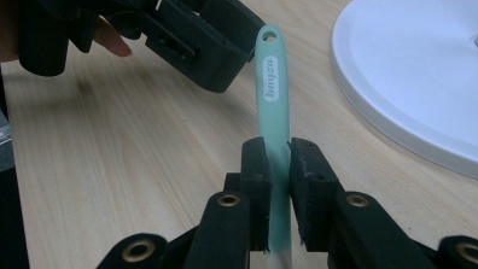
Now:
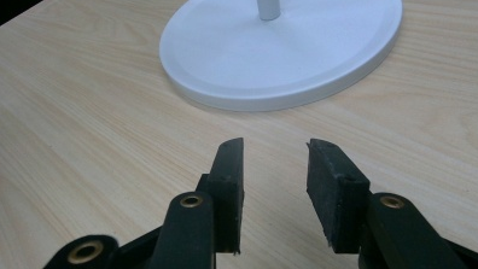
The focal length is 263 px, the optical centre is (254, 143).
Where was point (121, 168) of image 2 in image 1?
hidden
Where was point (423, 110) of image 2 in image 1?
out of view
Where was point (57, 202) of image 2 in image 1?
[192, 198]
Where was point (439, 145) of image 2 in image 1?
out of view
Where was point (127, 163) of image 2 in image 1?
hidden
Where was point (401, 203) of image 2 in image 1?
on the gripper
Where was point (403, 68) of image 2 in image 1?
out of view
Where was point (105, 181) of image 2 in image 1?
hidden
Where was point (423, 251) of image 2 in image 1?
on the gripper
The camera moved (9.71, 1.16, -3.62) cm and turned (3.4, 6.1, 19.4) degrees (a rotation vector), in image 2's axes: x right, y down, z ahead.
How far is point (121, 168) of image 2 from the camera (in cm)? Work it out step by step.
In image 1: hidden, so can't triangulate
Depth by eye ≈ 18.0 cm
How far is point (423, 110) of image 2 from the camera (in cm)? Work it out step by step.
In image 1: out of view, so can't triangulate
Depth by eye ≈ 15.7 cm
